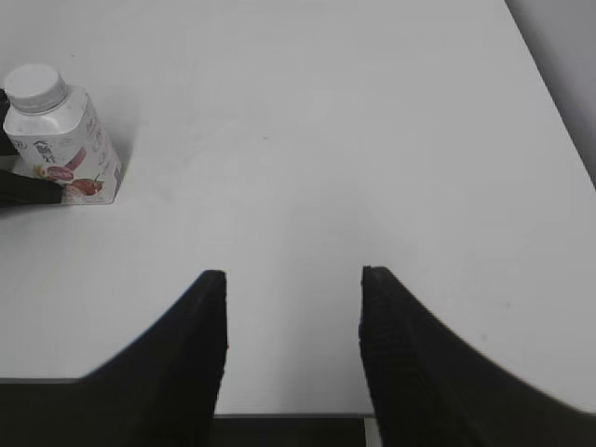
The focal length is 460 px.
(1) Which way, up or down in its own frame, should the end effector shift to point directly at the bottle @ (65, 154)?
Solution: Down
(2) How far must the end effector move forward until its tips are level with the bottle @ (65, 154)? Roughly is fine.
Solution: 248 millimetres
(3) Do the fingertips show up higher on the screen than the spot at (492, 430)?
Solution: Yes
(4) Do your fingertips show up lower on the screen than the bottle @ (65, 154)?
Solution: Yes
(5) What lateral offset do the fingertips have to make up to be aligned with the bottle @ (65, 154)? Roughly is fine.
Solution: Left 175 millimetres
